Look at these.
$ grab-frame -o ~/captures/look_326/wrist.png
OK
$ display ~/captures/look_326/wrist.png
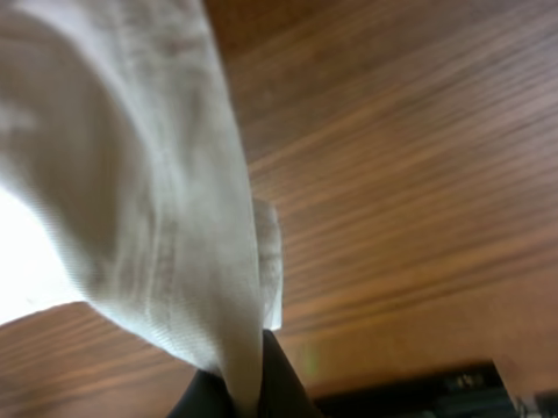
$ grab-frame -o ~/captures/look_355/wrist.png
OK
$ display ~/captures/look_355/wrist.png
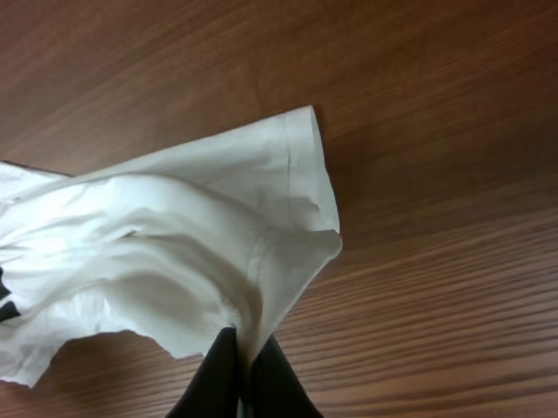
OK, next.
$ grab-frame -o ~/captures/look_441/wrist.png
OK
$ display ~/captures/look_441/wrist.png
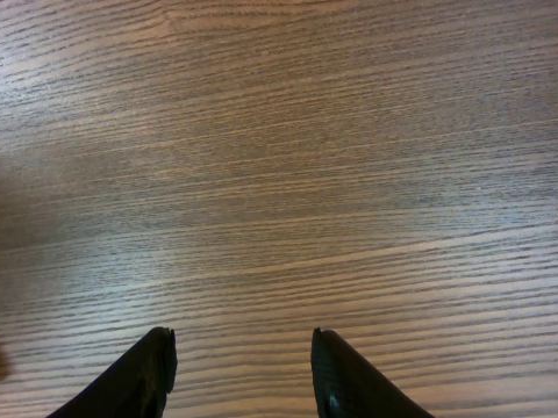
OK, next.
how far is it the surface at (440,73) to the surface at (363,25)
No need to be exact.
~0.04 metres.
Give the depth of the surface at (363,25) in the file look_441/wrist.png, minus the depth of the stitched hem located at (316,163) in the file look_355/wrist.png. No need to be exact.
-0.18 metres.
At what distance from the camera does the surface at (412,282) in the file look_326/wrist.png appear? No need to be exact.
~0.24 metres.
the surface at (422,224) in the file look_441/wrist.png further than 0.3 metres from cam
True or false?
False.
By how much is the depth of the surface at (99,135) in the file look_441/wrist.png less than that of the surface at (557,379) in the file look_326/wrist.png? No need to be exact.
0.12 metres.
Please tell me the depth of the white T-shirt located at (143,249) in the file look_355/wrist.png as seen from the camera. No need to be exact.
~0.38 metres.
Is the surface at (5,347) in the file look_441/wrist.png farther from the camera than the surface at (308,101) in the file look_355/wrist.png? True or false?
False.
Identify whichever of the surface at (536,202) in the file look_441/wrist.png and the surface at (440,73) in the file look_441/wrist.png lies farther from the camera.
The surface at (536,202) in the file look_441/wrist.png.
